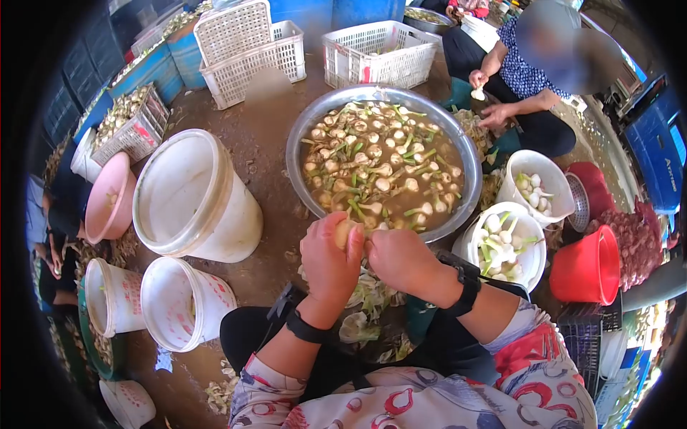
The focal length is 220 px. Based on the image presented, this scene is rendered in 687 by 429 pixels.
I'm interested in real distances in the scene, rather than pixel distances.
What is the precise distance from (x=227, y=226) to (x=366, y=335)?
1.652ft

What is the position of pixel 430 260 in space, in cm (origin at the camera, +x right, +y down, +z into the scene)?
(8.1, 5.1, 24.9)

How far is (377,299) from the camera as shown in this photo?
2.159 feet

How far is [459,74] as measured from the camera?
2.609ft

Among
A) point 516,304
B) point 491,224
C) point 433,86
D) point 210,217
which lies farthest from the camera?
point 433,86

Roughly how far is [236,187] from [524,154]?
92.2cm

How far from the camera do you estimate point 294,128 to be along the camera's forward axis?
67.8 cm

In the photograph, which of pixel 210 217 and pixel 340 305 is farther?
pixel 210 217

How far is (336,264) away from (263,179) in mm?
664

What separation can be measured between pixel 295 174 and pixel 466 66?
85.9cm

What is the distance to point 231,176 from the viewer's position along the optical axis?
420mm

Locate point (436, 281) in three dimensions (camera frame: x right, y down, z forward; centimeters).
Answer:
(8.6, 7.5, 23.7)

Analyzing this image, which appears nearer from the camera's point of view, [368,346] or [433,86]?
[368,346]

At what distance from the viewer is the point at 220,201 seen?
387 millimetres

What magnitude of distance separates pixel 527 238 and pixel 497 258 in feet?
0.60

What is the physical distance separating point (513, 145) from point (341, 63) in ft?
2.79

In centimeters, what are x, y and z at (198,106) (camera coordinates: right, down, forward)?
(-99.6, -67.3, 93.9)

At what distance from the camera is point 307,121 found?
2.373 ft

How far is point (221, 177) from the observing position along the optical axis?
1.240ft

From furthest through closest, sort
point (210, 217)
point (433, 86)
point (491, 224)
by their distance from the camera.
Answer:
point (433, 86), point (491, 224), point (210, 217)

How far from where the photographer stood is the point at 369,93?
811mm

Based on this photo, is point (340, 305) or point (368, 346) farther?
point (368, 346)

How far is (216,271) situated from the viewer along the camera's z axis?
65.4 cm
